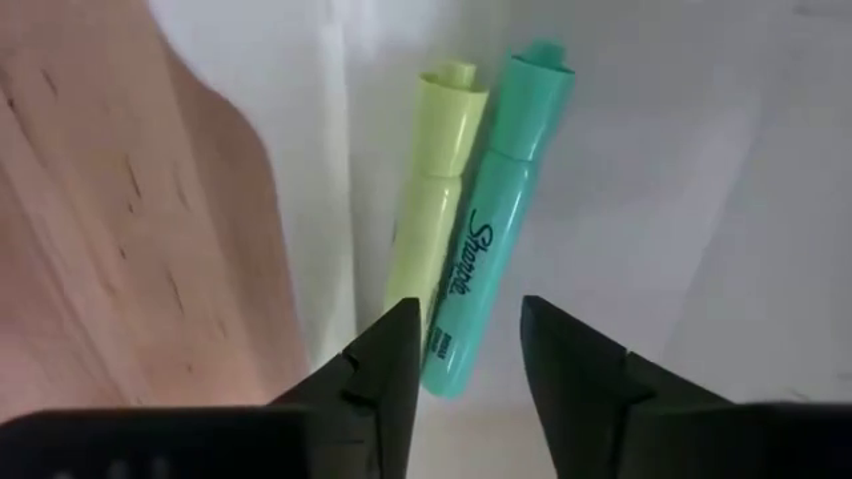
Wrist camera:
the yellow-green marker located at (450, 105) from gripper fingertips: 0.053 m
lateral correction for the teal marker located at (537, 84): Right
camera depth of the teal marker located at (537, 84): 0.107 m
fingers-to-teal marker located at (537, 84) vertical offset, tool frame: Up by 0.055 m
